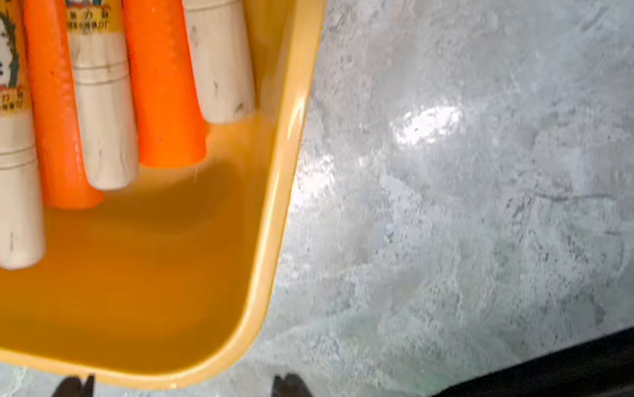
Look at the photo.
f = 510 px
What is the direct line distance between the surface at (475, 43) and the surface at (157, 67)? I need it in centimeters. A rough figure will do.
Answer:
13
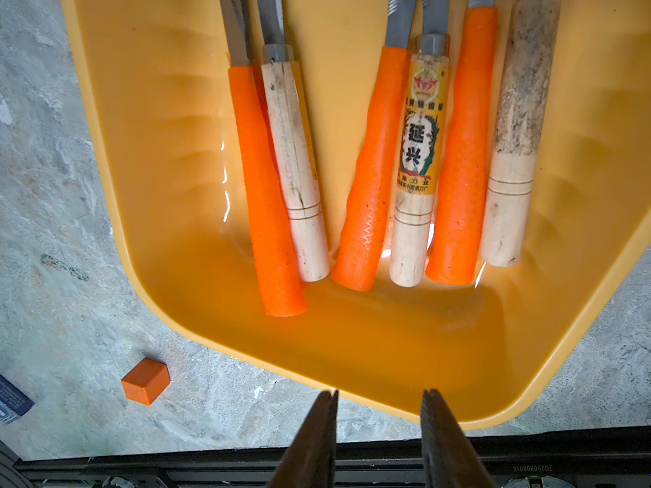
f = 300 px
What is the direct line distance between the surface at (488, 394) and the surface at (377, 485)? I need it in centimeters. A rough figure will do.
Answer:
26
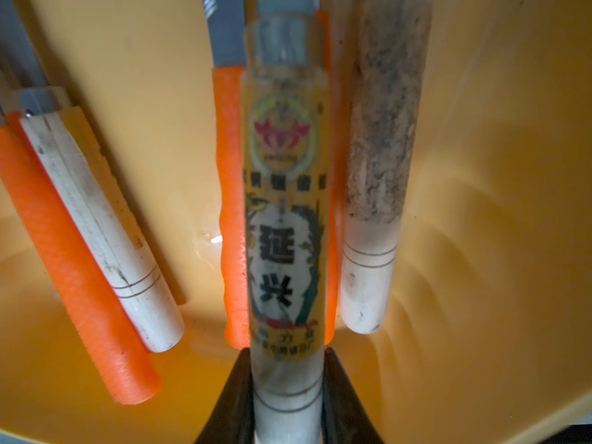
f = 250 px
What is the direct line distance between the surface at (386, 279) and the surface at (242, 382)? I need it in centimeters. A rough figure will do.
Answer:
7
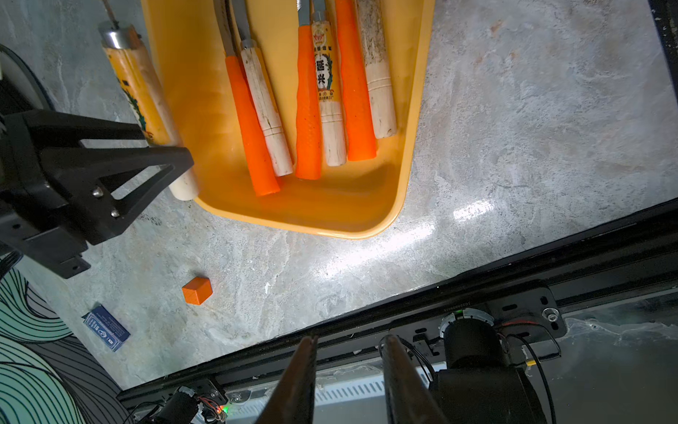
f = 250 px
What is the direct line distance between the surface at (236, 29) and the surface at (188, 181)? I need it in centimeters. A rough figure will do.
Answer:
17
